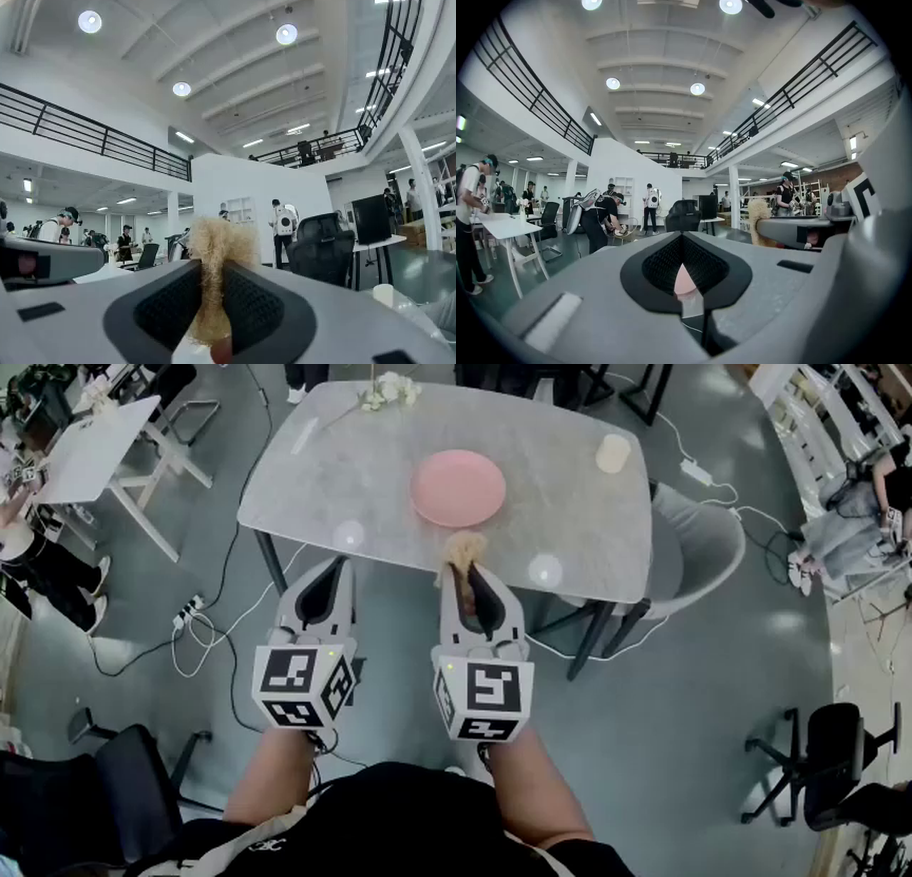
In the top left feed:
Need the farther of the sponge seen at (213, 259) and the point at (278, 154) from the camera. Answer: the point at (278, 154)
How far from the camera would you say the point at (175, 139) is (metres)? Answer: 5.66 m
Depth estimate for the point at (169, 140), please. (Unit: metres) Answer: 5.38 m
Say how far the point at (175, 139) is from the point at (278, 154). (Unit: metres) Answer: 3.92 m
